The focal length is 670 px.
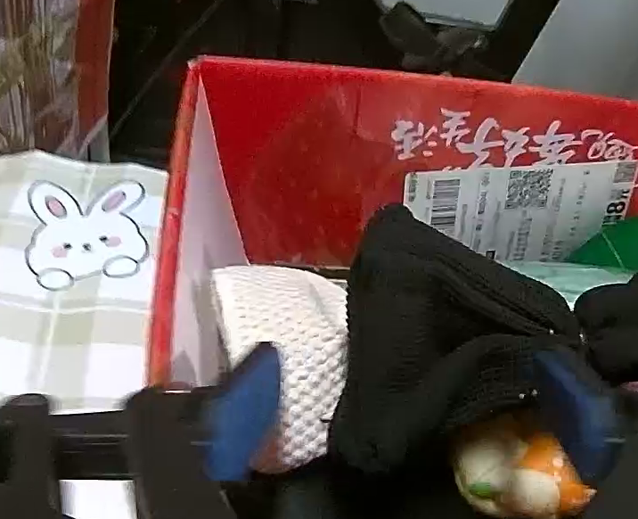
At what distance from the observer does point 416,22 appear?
2.425ft

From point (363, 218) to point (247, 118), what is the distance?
8.0 cm

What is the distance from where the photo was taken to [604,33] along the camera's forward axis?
3.753ft

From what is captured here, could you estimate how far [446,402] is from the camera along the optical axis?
6.01 inches

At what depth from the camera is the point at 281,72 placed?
278 millimetres

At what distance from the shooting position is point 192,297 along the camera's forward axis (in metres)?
0.199

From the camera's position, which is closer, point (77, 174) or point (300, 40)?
point (77, 174)

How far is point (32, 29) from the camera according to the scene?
70.4 cm

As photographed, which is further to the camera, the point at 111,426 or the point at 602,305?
the point at 602,305

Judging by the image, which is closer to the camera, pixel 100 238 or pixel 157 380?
pixel 157 380

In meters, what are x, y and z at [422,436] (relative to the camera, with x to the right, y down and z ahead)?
(0.024, 0.043, 0.154)

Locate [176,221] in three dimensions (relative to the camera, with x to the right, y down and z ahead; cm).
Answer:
(-4.4, -1.1, 20.1)

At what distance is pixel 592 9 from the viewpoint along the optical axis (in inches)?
43.97

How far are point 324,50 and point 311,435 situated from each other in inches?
35.63

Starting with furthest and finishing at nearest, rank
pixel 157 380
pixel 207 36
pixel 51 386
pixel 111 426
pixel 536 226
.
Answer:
1. pixel 207 36
2. pixel 536 226
3. pixel 51 386
4. pixel 157 380
5. pixel 111 426

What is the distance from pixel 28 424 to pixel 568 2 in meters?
1.261

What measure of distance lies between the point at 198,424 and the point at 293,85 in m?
0.212

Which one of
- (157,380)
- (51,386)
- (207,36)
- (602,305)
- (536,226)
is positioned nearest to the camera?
(157,380)

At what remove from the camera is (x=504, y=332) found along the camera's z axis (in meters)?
0.164

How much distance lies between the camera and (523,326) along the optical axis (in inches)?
6.41

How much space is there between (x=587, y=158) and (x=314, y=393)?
8.62 inches

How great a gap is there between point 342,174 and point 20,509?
0.260 meters

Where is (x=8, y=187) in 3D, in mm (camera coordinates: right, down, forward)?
(-200, -41, 392)
